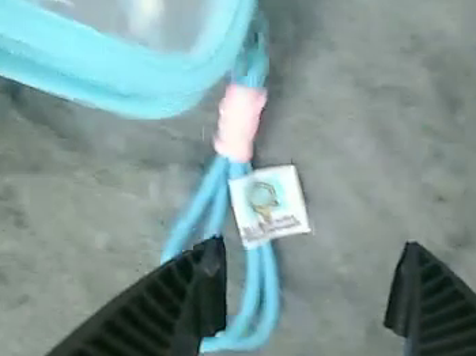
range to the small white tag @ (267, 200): 25.1 cm.
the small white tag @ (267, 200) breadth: 2.9 cm.
